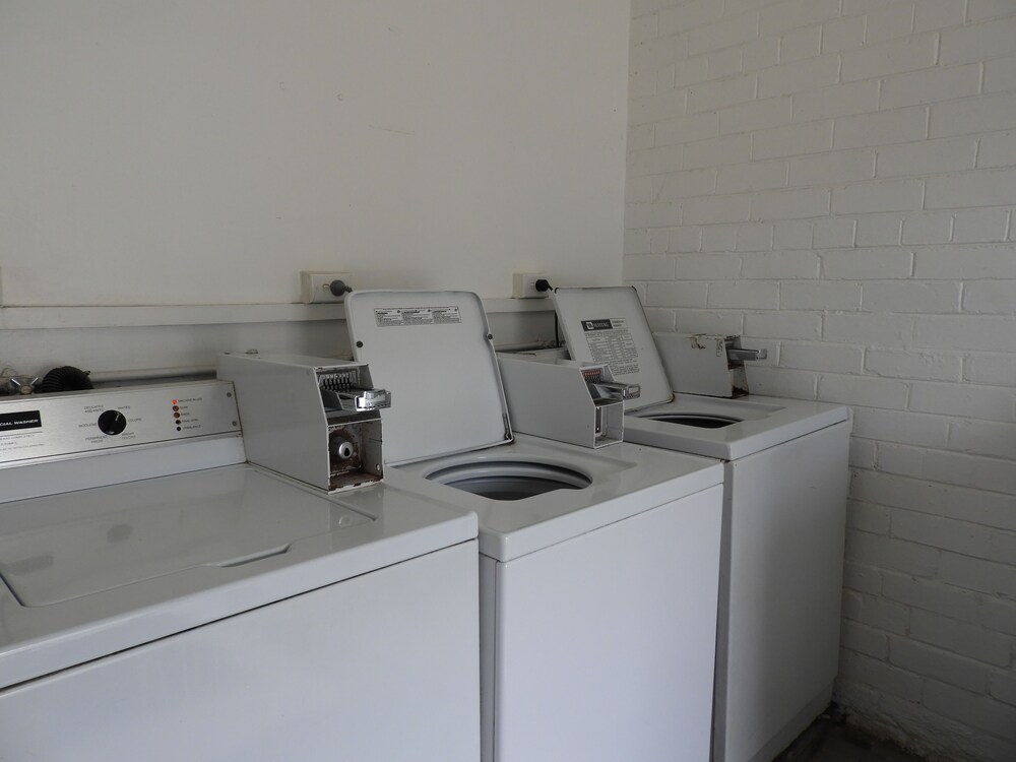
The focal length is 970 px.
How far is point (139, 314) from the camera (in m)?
1.987
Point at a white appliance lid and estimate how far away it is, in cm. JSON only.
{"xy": [431, 370], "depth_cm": 223.1}
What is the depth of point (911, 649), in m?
2.572
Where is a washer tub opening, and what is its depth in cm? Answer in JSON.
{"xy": [510, 479], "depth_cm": 223.6}
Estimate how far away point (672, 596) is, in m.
2.004
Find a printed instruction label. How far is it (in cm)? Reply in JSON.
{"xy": [417, 316], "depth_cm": 224.9}
